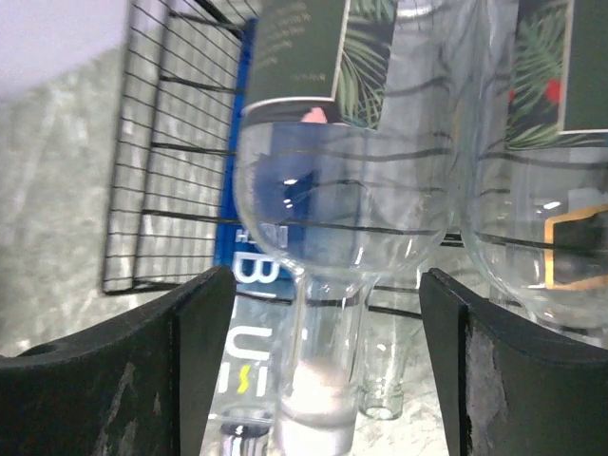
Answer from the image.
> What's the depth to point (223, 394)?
275mm or so.
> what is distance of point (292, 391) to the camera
165mm, roughly.
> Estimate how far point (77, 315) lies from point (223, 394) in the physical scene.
~236mm
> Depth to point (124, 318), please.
Around 100mm.
